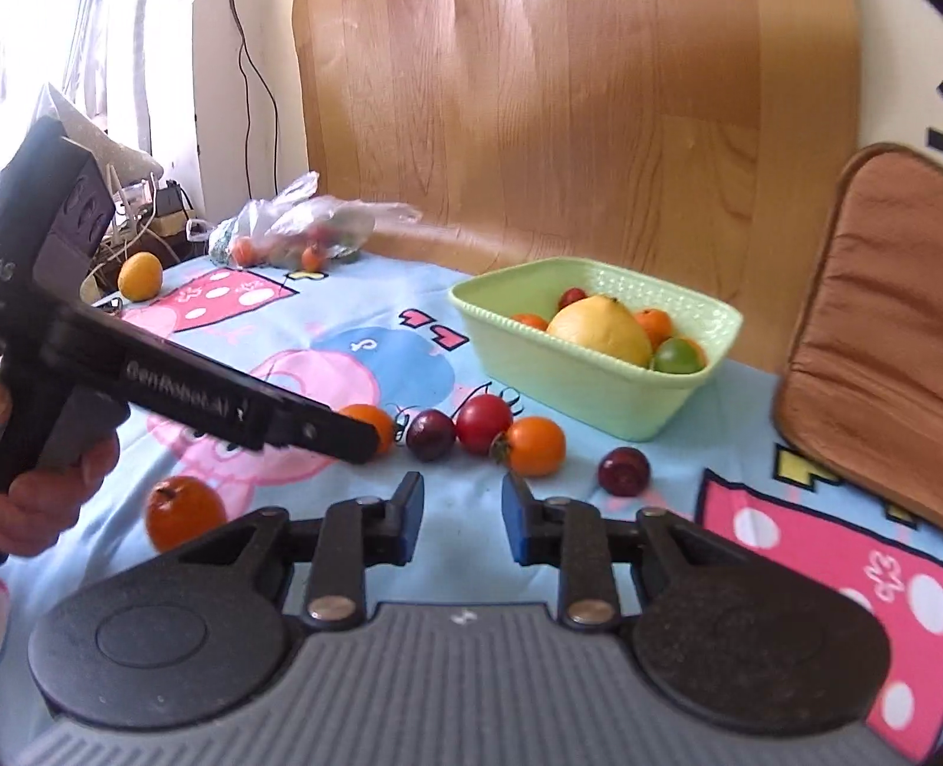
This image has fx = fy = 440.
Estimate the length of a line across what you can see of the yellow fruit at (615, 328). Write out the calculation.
Physical size: about 5.5 cm
Edges: (561, 309), (649, 340)
Size in pixels = sqrt((649 - 561)^2 + (340 - 309)^2) = 93 px
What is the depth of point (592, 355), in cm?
20.7
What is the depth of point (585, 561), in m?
0.069
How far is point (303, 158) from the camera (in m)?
0.677
